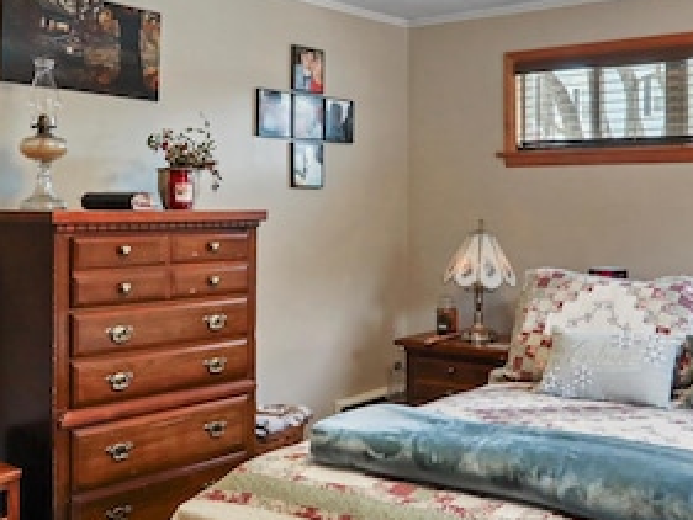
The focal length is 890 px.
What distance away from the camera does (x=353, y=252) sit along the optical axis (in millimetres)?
4748

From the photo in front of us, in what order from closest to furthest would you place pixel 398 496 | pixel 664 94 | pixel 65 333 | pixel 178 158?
pixel 398 496
pixel 65 333
pixel 178 158
pixel 664 94

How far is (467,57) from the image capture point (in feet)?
15.7

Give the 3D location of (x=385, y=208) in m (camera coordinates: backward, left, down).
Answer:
(-4.92, -0.22, -0.29)

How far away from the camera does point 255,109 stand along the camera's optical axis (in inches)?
165

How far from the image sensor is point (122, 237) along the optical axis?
3.01 metres

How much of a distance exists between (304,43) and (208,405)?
1.97 metres

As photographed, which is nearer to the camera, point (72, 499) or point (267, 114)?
point (72, 499)

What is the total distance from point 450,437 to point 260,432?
165cm

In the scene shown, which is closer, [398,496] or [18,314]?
[398,496]

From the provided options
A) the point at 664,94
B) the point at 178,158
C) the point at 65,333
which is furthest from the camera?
the point at 664,94

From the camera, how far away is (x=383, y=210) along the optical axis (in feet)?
16.1

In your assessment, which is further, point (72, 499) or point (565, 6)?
point (565, 6)

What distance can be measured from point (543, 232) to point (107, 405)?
244 cm

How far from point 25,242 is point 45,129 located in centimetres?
43

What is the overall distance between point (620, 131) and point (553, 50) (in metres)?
0.54

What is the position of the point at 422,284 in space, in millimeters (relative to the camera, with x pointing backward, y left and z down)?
(-5037, -433, 135)

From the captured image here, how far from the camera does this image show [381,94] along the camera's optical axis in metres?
4.86

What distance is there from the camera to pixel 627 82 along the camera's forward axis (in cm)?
429

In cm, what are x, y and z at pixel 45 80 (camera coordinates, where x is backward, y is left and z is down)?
(-334, 114, -69)

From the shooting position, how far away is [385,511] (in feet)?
6.99

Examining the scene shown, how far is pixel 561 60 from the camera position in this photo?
14.7 ft

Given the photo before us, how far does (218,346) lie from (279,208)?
1.15 m
